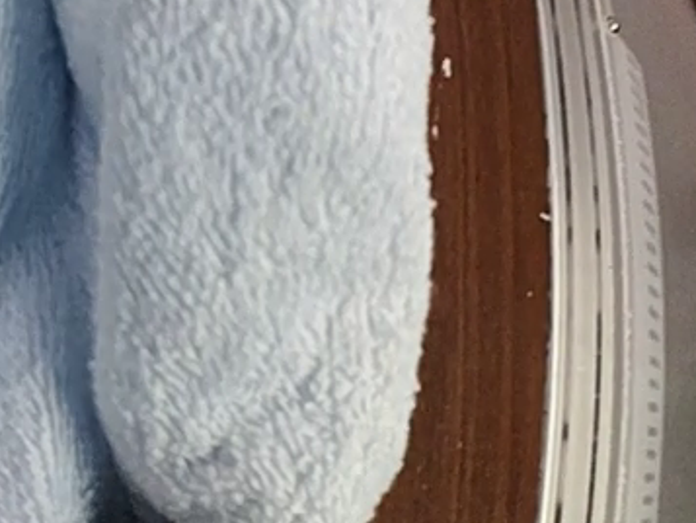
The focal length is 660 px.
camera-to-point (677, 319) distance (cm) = 34.1
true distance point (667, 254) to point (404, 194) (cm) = 31.6
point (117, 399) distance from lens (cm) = 7.0
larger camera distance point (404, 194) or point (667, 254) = point (667, 254)
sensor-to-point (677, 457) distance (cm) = 32.3
